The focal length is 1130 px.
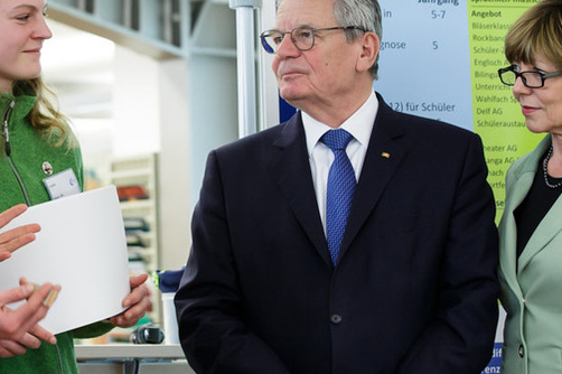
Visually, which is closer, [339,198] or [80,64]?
[339,198]

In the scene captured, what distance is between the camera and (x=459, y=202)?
7.99 ft

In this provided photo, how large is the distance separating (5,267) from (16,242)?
241mm

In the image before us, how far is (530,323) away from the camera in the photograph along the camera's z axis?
241cm

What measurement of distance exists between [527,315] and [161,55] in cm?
781

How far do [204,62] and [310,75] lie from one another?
7.52 m

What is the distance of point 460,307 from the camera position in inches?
92.1

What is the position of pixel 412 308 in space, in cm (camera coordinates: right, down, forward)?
(27, 25, 236)

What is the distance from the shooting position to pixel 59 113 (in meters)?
2.51

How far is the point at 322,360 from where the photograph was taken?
7.71ft

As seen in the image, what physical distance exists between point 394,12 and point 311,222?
0.81 metres

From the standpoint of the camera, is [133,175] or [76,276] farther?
[133,175]

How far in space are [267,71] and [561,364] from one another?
103 cm

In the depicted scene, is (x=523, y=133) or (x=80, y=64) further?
(x=80, y=64)

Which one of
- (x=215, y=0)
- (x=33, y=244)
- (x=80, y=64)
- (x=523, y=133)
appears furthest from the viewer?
(x=80, y=64)

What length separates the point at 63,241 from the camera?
7.09 ft

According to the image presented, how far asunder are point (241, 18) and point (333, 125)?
1.68 ft

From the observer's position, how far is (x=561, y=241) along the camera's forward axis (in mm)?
2384

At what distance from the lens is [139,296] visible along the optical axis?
2322mm

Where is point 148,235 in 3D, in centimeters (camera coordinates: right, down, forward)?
(-118, 43, 1001)

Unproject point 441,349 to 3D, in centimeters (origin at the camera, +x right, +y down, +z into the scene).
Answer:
(32, 33, 228)

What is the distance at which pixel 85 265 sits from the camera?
2.21m

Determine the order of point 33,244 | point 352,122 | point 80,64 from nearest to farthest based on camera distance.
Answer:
point 33,244
point 352,122
point 80,64
